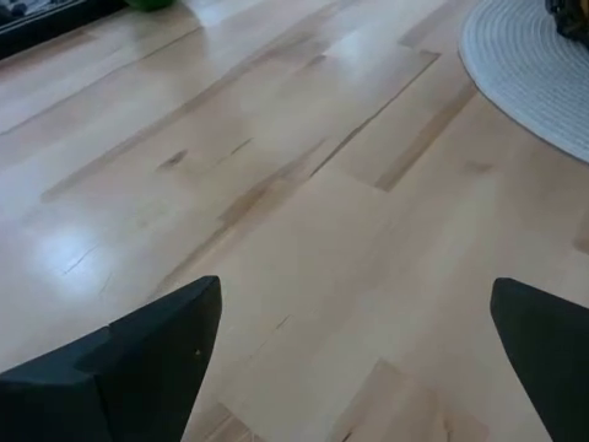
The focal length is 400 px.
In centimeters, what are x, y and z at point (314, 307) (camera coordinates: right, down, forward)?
(0.9, 3.7, 17.0)

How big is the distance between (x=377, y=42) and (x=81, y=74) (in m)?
0.251

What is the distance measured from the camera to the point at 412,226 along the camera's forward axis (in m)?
0.192

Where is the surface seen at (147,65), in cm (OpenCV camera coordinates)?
(-12.3, -13.1, 34.5)

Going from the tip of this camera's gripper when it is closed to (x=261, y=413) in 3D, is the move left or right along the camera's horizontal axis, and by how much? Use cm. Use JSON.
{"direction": "left", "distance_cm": 3.0}

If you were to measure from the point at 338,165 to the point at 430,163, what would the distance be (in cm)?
5.2

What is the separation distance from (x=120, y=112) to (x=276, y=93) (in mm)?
116

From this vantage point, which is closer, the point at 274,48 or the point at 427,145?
the point at 427,145

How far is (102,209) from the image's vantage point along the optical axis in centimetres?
23.4

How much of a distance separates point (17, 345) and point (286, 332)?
0.395 ft

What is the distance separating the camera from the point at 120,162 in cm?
26.0

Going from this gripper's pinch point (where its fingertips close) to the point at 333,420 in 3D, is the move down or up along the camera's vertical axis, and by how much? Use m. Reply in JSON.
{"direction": "down", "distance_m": 0.050}

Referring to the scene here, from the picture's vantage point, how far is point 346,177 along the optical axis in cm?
22.2

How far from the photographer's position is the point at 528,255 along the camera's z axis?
0.171 meters

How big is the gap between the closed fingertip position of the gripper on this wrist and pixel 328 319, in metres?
0.061

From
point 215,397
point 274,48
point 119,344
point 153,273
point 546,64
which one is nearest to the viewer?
point 119,344

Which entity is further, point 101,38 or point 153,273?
point 101,38

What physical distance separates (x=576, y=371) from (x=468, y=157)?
16.6cm

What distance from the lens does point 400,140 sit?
23.7cm

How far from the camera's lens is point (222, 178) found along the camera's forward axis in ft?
0.776

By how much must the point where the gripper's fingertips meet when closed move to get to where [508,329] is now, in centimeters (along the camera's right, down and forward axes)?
(3.5, 0.7, -1.4)

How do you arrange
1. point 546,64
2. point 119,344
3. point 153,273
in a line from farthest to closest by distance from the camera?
point 546,64, point 153,273, point 119,344

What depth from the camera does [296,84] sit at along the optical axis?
296 mm

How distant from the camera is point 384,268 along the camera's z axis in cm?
17.8

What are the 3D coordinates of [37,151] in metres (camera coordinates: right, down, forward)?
(-0.174, -0.047, 0.282)

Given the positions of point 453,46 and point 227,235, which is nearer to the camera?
point 227,235

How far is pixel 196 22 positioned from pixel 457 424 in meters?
0.403
